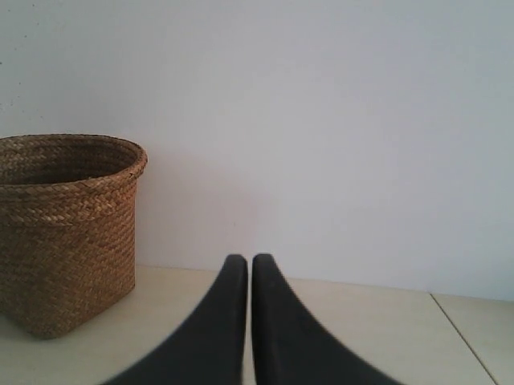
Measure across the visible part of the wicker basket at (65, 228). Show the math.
Actual span ≈ 31.1 cm
Opposite edges: (73, 134), (73, 328)
Apparent span = 328 − 134 = 194 px
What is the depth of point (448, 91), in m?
0.61
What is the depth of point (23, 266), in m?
0.49
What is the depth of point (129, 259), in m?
0.62
